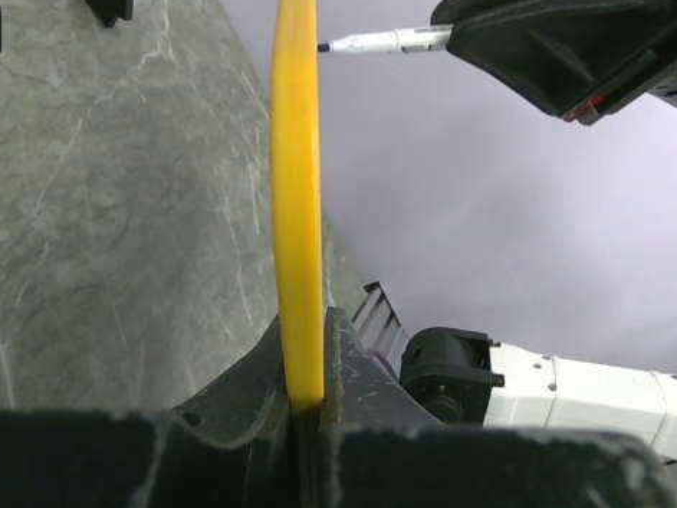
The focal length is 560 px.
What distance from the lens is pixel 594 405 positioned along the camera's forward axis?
412mm

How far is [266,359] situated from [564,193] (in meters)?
0.652

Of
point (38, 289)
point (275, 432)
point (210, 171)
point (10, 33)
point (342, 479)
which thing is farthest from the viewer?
point (210, 171)

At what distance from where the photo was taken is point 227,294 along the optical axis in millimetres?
449

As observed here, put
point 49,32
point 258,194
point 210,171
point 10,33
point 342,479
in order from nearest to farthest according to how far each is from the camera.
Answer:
point 342,479, point 10,33, point 49,32, point 210,171, point 258,194

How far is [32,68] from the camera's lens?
35.2cm

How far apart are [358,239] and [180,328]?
0.408 meters

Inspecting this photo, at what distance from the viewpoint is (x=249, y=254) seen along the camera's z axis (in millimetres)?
501

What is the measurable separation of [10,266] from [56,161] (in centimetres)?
8.4

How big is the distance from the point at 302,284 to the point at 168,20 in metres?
0.539

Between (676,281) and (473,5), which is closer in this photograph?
(473,5)

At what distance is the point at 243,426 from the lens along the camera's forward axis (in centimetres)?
7.3

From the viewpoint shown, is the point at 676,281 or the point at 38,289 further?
the point at 676,281

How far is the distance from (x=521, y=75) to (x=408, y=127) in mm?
447

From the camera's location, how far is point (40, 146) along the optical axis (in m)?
0.334

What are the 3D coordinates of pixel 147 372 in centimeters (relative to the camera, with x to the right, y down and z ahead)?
(-11.5, 7.1, 34.0)

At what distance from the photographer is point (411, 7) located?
65.8 cm

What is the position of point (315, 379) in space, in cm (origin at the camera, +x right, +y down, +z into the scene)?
(-0.4, 2.0, 8.8)

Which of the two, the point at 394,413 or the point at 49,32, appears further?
the point at 49,32

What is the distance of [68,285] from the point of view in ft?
1.027

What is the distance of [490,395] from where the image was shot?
0.418 metres

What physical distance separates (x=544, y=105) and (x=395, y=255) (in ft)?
1.620

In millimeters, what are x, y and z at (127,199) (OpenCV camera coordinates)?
(-145, -37, 386)
